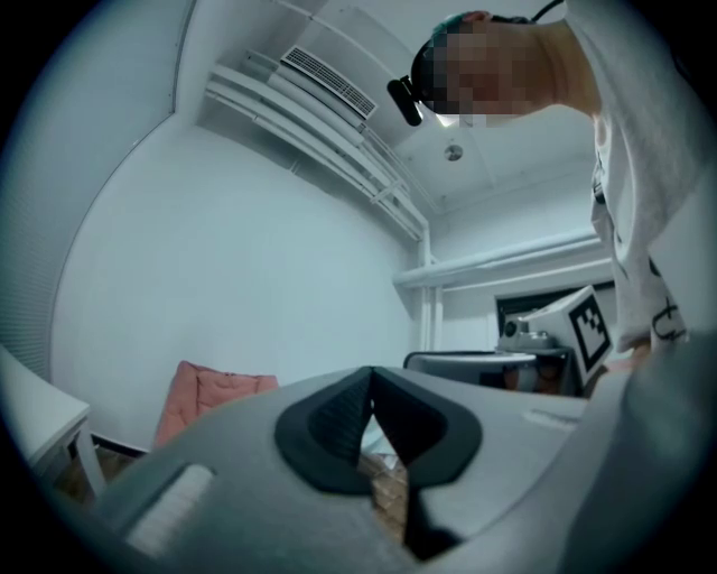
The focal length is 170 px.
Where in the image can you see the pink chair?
(207, 396)

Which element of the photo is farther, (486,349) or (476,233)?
(476,233)

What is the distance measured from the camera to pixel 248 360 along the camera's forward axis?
980 millimetres

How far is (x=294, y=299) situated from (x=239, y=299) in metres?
0.41

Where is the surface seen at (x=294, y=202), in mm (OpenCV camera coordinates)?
(-649, -784, 1395)

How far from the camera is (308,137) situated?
1.14m

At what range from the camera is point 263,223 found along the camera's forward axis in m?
1.19

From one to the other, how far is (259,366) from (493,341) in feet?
7.11

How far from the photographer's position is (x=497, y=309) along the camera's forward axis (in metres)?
1.62

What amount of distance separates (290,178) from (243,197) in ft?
1.69

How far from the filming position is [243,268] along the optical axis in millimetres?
1061

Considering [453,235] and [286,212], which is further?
[453,235]

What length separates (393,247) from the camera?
7.605ft

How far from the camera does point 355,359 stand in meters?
1.59

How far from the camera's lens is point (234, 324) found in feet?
3.17

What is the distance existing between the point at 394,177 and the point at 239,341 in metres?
2.06

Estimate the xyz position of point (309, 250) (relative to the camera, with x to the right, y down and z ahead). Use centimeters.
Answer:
(-48.9, -32.9, 144.8)

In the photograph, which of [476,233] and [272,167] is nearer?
[272,167]
